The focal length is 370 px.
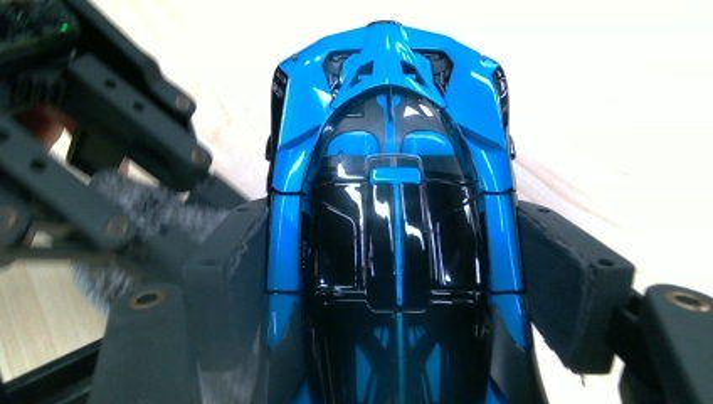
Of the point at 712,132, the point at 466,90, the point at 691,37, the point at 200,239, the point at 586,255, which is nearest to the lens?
the point at 586,255

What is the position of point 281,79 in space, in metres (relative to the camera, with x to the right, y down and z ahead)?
(-0.019, -0.032, 0.096)

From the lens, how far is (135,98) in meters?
0.12

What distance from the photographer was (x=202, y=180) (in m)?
0.12

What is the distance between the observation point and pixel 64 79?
0.11m

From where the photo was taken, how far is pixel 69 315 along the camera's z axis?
7.81 inches

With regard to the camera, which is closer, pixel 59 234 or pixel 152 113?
pixel 59 234

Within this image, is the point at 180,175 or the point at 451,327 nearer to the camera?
the point at 451,327

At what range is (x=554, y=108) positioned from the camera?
9.34 inches

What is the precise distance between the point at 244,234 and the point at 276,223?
0.01m

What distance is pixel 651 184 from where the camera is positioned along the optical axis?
204mm

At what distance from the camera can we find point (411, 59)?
95mm

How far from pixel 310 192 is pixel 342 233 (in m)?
0.01

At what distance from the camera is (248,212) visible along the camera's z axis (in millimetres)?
81

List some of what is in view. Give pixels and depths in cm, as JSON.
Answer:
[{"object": "cloth", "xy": [138, 216], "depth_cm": 10.7}]

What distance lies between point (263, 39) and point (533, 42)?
8.36 inches

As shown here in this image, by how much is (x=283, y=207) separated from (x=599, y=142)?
21.9 cm

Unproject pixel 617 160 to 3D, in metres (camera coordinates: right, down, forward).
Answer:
(0.154, -0.024, 0.214)
